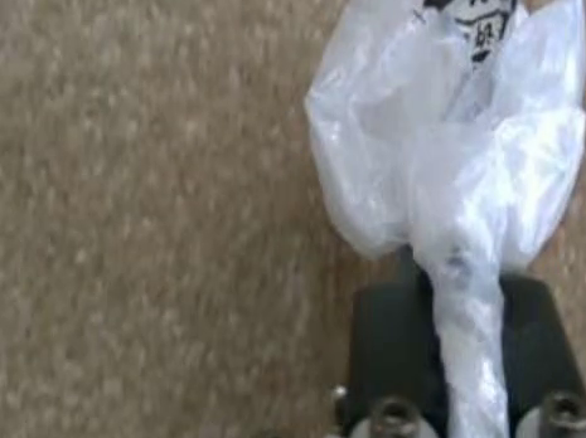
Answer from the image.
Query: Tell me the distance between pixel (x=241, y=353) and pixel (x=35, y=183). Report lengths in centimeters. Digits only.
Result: 5.4
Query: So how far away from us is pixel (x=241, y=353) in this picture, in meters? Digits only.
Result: 0.142
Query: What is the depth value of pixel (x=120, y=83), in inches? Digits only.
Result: 6.1
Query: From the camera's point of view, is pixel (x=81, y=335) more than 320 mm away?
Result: No
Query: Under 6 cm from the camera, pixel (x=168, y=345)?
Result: No
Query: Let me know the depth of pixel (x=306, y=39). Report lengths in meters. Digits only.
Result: 0.162
